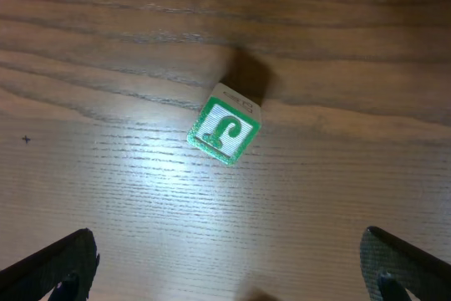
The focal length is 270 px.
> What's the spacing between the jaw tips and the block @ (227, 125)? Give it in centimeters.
6.4 centimeters
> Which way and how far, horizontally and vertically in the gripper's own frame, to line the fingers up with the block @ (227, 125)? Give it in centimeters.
right 0.2 centimeters, then up 2.5 centimeters
